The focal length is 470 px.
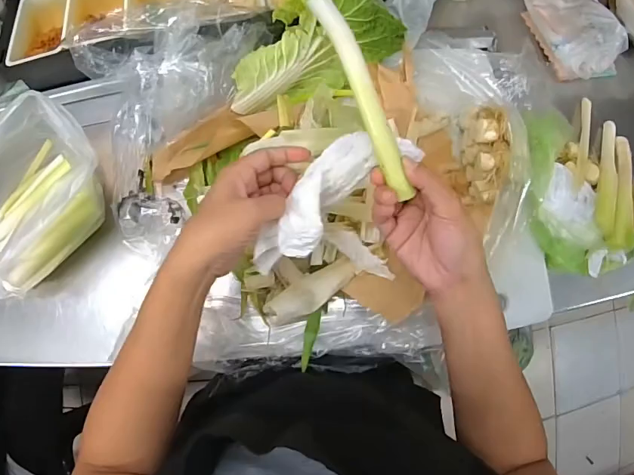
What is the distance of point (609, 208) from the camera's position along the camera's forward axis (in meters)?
0.512

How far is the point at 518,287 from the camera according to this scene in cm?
51.4

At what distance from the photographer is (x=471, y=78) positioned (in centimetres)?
52.4

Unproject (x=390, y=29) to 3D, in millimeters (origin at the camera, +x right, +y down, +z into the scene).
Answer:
(95, -247, 514)

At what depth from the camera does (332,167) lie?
37.1 cm

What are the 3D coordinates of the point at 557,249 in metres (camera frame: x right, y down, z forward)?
(0.288, 0.016, 0.499)

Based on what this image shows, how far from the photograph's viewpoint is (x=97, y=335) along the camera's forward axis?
490 millimetres

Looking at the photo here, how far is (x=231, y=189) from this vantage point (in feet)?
1.179

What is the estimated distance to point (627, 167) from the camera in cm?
54.4

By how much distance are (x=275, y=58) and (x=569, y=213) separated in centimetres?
40.6

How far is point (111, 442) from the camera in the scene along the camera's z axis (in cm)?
31.9

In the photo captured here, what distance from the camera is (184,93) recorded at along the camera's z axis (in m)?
0.489

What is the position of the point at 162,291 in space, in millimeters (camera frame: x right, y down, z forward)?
(-117, 42, 338)
